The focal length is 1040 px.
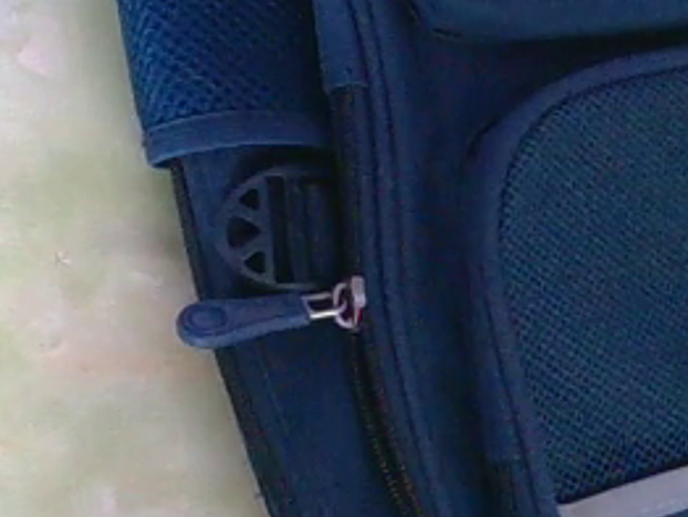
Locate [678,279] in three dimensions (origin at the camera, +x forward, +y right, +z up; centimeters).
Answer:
(25.4, 8.0, -0.5)

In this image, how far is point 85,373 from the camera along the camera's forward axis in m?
0.26

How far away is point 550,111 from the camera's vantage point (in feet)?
0.81

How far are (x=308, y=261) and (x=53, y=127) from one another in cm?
7.5

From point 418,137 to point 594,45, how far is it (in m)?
0.06

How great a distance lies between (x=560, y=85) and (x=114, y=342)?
127mm

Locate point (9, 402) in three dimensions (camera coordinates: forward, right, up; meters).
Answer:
(0.246, -0.080, -0.034)

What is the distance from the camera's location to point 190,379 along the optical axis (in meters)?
0.27

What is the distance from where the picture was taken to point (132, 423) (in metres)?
0.26

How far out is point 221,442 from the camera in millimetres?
267

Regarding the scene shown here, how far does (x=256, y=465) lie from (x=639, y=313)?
0.320ft

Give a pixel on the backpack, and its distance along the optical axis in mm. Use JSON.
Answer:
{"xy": [631, 206], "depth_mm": 250}

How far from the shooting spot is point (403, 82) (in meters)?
0.25

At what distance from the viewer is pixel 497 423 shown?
232mm

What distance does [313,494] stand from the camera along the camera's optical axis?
0.25 meters
